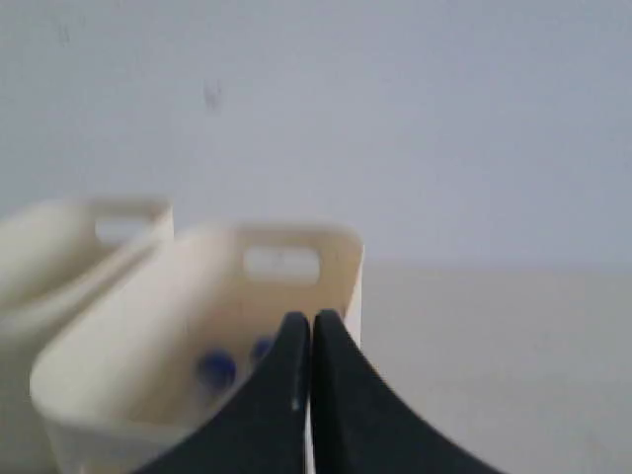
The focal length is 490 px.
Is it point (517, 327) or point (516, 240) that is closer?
point (517, 327)

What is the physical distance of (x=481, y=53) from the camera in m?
0.562

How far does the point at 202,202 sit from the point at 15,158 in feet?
0.978

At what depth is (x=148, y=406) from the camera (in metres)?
0.394

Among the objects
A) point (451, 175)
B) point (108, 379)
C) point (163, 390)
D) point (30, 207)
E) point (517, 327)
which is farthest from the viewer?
point (30, 207)

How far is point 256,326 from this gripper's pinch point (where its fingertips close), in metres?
0.404

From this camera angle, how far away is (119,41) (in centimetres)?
64.0

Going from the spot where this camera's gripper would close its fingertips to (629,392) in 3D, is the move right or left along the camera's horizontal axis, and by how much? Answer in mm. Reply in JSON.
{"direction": "right", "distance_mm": 264}

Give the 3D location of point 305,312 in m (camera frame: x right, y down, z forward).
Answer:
(-0.009, 0.097, 0.491)

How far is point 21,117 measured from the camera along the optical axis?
0.713 metres

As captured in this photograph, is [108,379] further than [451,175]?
No

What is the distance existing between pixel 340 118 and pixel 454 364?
32.6 cm

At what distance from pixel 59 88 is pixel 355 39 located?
41.7cm

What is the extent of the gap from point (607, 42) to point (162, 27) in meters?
0.523

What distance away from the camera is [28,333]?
36.0 cm

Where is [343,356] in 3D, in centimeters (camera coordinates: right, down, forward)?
(0.6, 2.7, 9.3)

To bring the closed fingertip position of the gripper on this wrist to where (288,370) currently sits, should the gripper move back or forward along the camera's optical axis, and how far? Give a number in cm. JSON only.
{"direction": "back", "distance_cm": 3.2}

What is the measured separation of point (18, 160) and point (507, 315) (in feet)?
2.350

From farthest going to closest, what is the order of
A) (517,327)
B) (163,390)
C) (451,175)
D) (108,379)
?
(451,175), (517,327), (163,390), (108,379)

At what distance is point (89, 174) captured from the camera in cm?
73.0

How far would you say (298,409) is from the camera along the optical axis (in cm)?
7.7

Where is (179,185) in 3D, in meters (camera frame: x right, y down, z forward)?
(-0.196, -0.045, 0.709)

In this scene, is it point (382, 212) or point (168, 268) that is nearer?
point (168, 268)

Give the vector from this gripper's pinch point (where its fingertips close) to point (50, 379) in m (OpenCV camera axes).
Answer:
(-0.157, 0.066, 0.174)

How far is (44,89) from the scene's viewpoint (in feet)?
2.259

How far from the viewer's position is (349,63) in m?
0.594

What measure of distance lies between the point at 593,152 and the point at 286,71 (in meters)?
0.383
